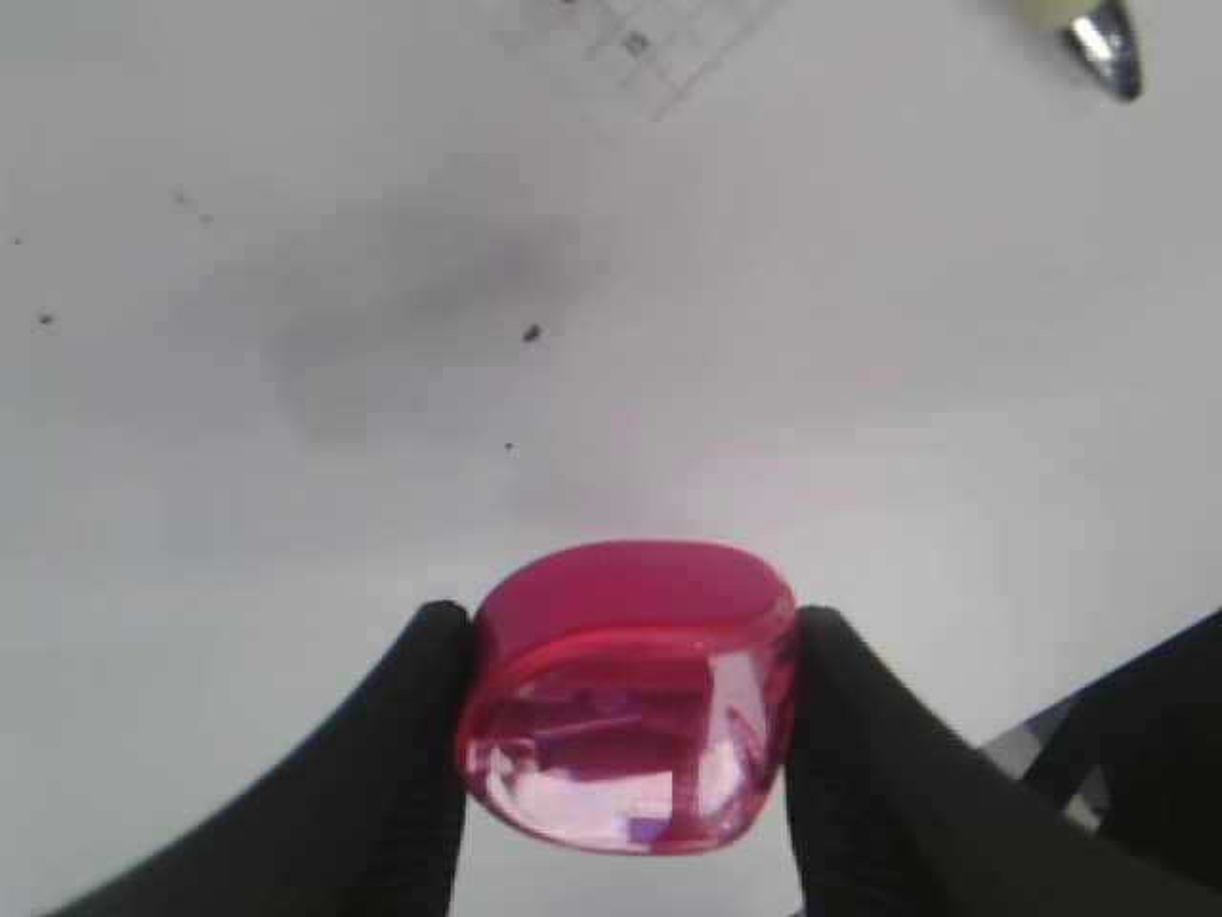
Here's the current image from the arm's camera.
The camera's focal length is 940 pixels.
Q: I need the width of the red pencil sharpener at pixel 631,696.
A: about 1.4 in
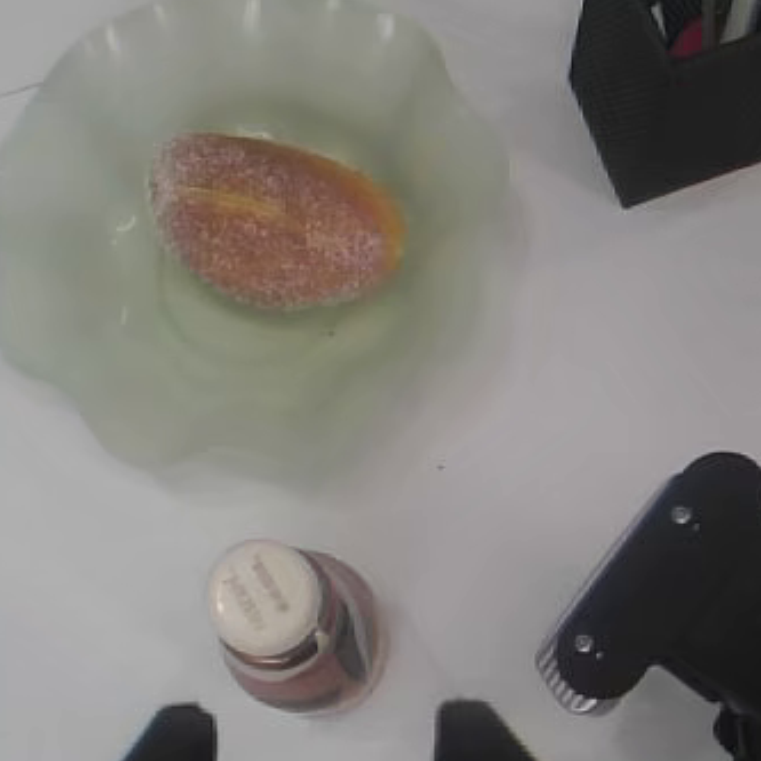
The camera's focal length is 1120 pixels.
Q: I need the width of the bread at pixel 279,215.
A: about 2.6 in
